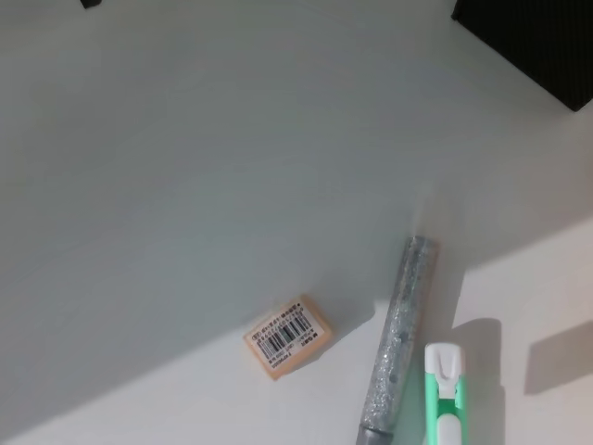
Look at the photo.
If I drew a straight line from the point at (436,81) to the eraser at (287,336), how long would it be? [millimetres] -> 132mm.
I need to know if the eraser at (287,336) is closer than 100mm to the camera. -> No.
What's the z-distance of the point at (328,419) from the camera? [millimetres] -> 232mm.
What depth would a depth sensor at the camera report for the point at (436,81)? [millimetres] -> 255mm.
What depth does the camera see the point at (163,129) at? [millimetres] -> 259mm.
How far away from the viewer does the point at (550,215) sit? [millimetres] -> 240mm.
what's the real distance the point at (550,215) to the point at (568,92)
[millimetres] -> 53mm.
